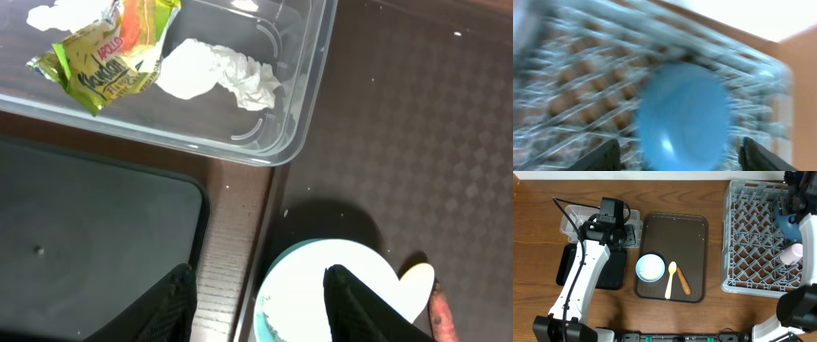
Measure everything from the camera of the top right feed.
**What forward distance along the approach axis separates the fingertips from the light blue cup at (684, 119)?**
142 mm

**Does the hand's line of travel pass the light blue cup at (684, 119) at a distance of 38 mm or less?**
no

